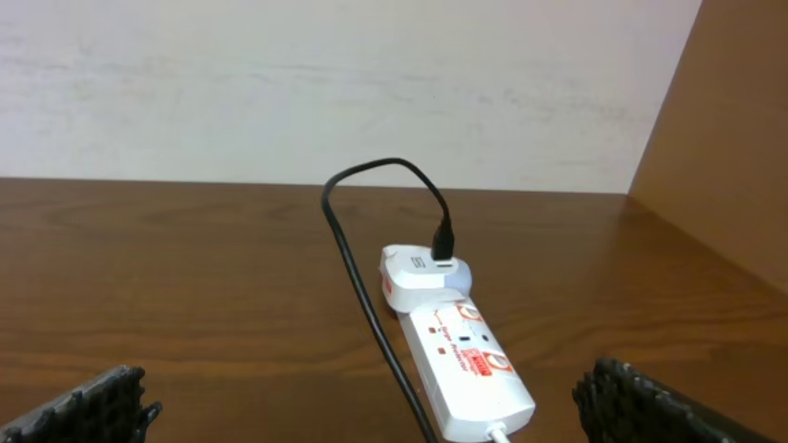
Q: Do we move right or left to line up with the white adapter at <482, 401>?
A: right
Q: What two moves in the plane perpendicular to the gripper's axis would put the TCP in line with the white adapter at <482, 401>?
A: right: 82 mm, down: 137 mm
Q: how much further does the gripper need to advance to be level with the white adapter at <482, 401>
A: 144 mm
